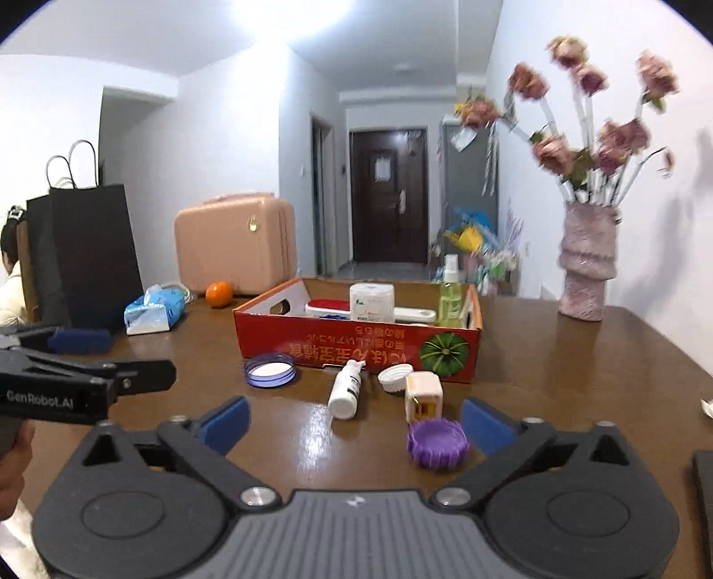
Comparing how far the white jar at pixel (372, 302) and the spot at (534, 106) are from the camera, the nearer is the white jar at pixel (372, 302).
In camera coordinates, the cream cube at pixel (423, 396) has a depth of 29.2 centimetres.
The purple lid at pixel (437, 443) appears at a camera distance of 25.5 centimetres.
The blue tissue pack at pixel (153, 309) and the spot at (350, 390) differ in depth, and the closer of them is the spot at (350, 390).
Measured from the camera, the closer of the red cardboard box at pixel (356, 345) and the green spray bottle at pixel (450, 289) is the red cardboard box.
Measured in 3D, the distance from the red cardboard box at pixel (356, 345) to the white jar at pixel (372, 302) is 9.9 centimetres.
